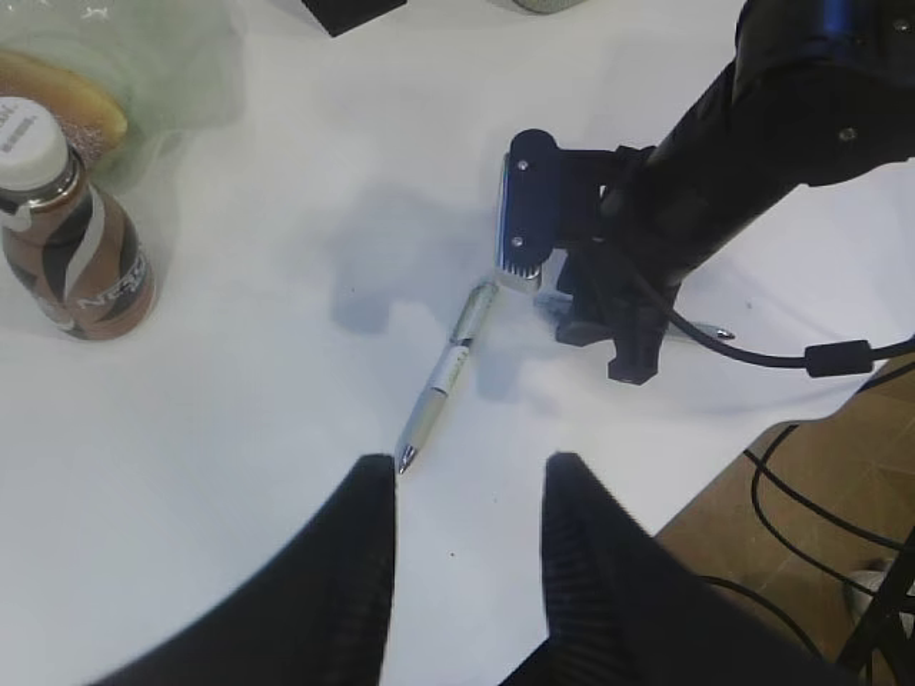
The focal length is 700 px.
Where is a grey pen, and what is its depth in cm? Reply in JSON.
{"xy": [443, 379], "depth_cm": 43.3}
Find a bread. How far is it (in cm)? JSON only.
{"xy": [90, 115], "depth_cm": 39.5}
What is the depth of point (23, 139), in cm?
26.2
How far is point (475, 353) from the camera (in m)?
0.454
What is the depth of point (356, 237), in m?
0.463
